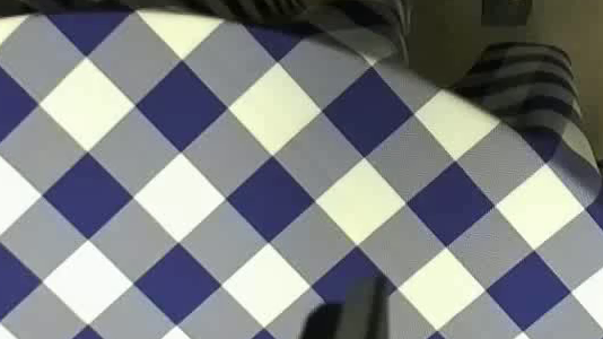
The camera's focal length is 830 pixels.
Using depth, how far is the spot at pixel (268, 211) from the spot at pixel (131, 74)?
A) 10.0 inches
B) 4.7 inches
B)
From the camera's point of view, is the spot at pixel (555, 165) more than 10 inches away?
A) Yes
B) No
A)
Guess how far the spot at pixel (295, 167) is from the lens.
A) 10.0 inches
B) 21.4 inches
B)
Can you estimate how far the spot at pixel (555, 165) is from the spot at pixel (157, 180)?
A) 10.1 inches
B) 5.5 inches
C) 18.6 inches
A)
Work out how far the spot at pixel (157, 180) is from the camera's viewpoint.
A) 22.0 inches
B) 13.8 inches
A)
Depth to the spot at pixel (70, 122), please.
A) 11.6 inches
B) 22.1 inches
B)
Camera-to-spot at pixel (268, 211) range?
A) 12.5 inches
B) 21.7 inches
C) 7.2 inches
B)
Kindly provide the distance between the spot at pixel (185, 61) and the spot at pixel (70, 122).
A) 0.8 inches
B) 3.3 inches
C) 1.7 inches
B)
